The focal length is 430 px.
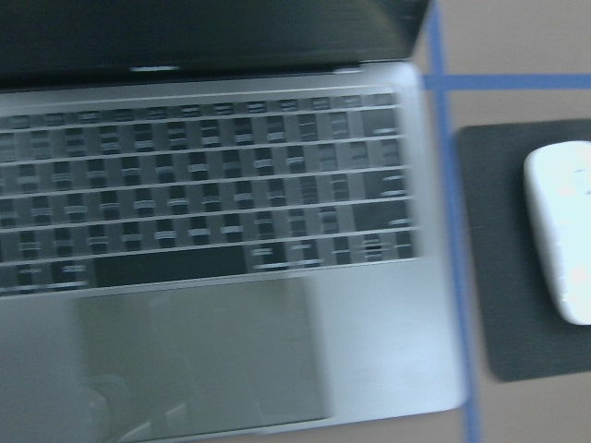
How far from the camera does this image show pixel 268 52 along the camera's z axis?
0.249 m

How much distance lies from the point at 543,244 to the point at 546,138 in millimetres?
69

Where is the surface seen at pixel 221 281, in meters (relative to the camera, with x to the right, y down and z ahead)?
(-0.044, 0.035, 0.255)

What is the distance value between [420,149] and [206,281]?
154 millimetres

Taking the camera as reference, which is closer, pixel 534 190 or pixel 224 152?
pixel 224 152

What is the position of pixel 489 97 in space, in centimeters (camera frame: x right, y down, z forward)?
(12.7, -8.2, 27.9)

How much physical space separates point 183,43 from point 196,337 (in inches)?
6.60

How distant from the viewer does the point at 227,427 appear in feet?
0.845

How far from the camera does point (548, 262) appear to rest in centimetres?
28.0

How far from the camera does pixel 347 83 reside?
26.5 centimetres

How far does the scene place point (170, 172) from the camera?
253 millimetres

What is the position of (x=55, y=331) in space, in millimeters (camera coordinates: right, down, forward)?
(-138, 63, 246)

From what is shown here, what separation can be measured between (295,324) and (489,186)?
0.153 meters

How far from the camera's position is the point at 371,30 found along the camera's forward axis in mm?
239

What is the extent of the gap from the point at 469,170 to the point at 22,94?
276 millimetres

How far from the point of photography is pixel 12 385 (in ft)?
0.805

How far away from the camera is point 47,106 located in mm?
249

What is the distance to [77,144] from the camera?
9.83 inches

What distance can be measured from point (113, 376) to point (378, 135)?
0.213m
